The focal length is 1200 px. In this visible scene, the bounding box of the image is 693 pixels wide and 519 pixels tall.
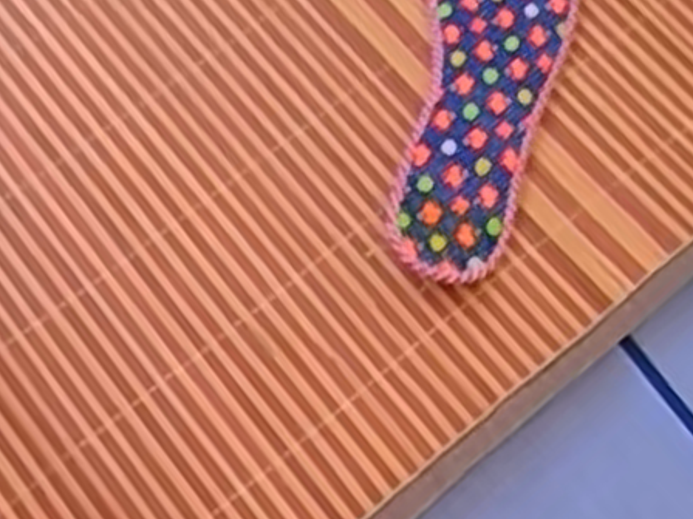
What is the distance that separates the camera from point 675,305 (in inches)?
20.46

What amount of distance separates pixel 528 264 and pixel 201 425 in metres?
0.155

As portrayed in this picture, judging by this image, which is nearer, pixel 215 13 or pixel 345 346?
pixel 345 346

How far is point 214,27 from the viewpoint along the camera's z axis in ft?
1.871

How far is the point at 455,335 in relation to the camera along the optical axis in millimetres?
513

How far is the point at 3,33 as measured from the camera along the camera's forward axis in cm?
57.1

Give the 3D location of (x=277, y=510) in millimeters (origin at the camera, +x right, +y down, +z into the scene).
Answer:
(-27, 102, 500)

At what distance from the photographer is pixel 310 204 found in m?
0.539

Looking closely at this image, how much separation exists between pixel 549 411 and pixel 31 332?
0.730 feet

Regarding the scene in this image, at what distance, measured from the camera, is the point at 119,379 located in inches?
20.43

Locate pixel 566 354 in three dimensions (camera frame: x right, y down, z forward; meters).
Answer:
(0.094, 0.041, 0.508)

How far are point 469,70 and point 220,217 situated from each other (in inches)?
5.25

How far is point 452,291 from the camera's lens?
1.696 feet

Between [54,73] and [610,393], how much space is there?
0.953 feet

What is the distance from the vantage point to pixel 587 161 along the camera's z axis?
54.5 cm

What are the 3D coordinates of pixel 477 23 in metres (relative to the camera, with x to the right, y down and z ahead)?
(0.062, -0.113, 0.566)

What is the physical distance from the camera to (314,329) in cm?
52.2

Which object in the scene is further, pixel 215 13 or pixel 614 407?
pixel 215 13

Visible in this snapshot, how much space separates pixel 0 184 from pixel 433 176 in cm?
19.3

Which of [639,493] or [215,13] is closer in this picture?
[639,493]

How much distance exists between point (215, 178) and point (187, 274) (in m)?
0.046
